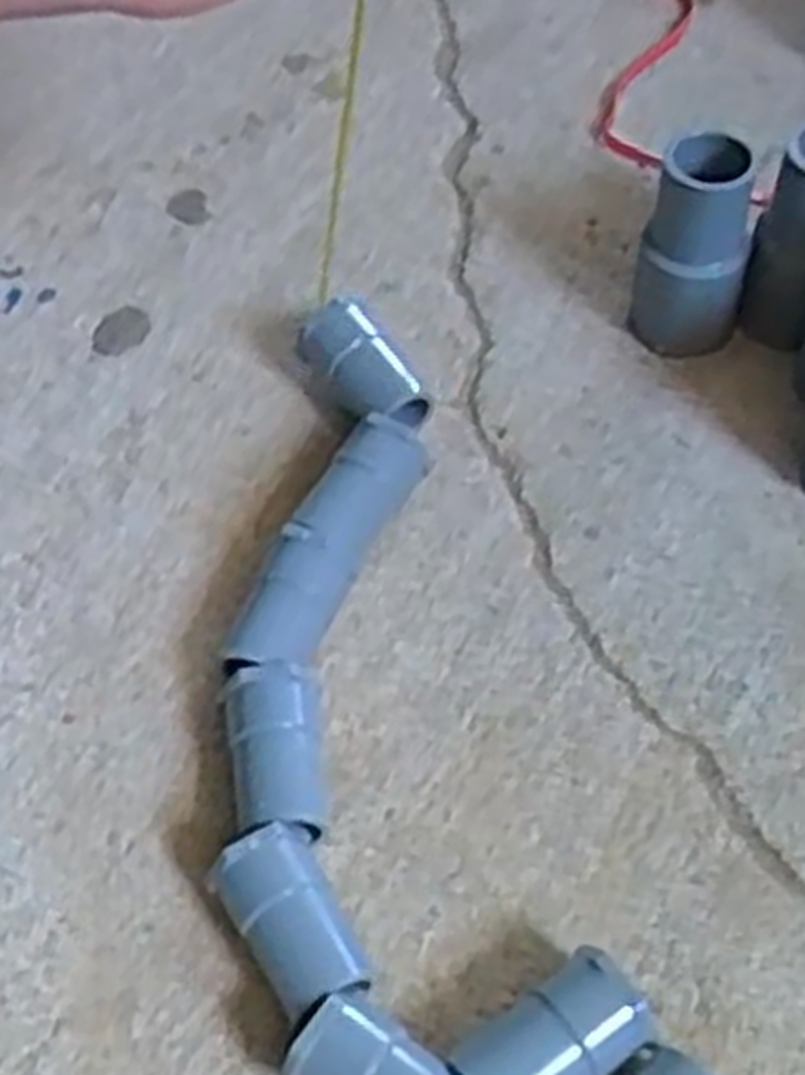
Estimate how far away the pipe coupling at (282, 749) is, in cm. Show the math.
Endpoints: (272, 662), (285, 823)
Actual size: about 5.0 cm
Apparent size = sqrt((285 - 272)^2 + (823 - 662)^2) = 162 px
Focal length: about 1420 px
Distance = focal length * actual size / apparent size = 1420 * 5.0 / 162 = 43.8 cm
